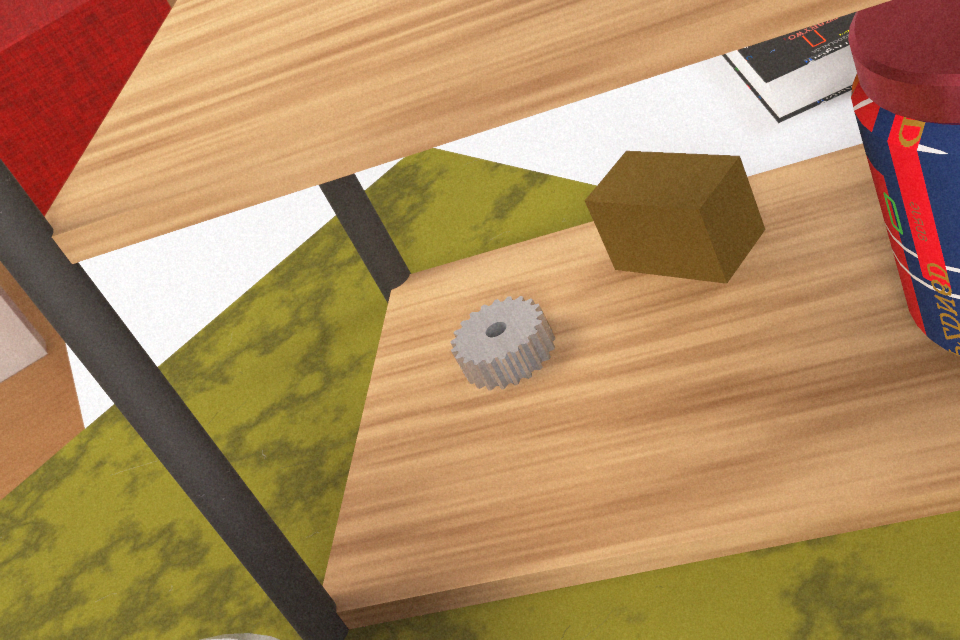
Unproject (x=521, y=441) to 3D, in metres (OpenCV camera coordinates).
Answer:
(0.014, 0.041, 0.424)

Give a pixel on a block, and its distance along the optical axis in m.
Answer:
(677, 214), 0.432 m

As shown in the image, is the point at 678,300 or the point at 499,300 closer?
the point at 678,300

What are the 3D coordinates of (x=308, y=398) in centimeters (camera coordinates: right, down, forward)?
(-6.9, 3.1, 51.0)

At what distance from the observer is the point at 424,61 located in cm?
30.1

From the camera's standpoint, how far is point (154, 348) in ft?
1.940

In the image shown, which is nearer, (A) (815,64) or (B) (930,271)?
(B) (930,271)

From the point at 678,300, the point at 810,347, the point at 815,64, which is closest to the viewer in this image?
the point at 810,347

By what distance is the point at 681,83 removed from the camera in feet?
1.899

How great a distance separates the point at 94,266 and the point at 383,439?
0.973 feet

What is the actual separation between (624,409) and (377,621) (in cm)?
10.4

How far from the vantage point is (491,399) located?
1.468 ft

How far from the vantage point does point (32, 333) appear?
106.04 inches

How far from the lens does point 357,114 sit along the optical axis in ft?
0.965

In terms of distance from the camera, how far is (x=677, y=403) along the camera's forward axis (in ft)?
1.338

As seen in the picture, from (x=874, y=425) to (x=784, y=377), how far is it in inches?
1.47

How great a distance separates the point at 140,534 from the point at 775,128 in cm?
30.0

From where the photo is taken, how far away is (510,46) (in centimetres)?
28.8
